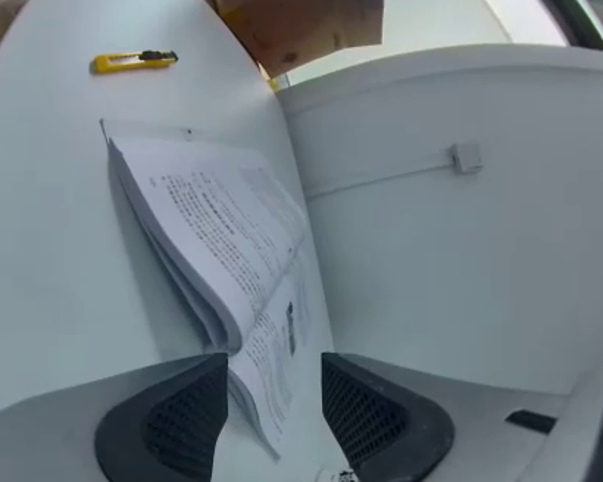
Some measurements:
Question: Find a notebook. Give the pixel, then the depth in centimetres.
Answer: (x=219, y=222), 17 centimetres

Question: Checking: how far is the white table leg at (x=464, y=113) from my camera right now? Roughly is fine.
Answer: Not found

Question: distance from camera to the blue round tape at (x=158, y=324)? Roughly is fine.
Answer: No blue round tape visible

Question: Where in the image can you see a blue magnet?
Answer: Can't see any blue magnet

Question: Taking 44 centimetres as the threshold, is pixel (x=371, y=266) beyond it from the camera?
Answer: Yes

